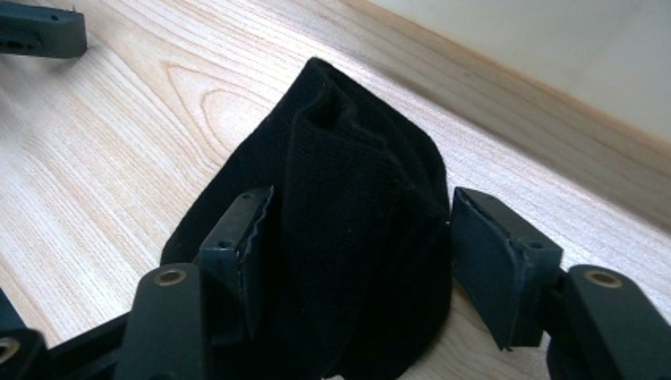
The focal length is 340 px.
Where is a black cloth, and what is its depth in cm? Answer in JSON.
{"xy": [356, 277], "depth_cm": 8.1}
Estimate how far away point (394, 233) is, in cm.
8.4
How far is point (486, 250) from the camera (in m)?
0.077
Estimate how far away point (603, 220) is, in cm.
10.3
